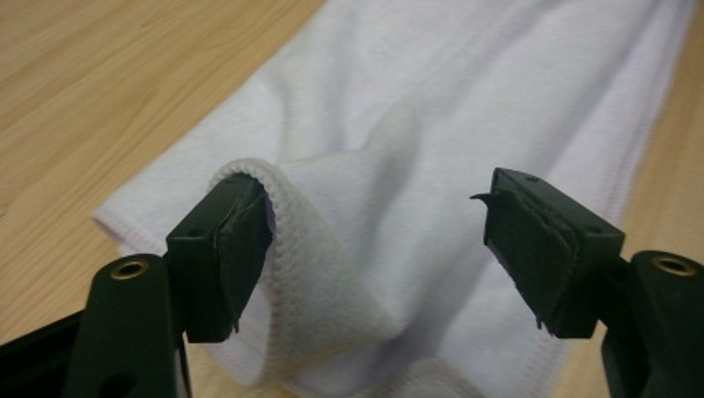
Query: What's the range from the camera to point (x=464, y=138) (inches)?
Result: Its depth is about 7.1 in.
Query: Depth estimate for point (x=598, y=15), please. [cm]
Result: I'd estimate 22.2 cm.
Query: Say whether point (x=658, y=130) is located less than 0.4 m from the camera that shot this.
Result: Yep
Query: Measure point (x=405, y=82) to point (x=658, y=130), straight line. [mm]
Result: About 134 mm apart.
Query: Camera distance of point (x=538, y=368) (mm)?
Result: That's 134 mm.
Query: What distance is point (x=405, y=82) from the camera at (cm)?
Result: Its depth is about 20.6 cm.
